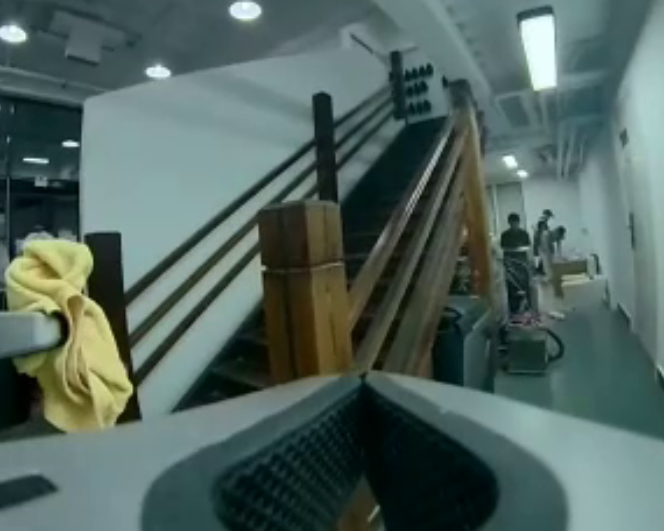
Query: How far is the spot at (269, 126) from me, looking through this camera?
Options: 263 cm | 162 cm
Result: 263 cm
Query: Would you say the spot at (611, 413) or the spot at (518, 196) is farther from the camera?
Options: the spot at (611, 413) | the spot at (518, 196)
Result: the spot at (518, 196)
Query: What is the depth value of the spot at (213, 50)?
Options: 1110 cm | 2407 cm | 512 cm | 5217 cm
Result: 512 cm
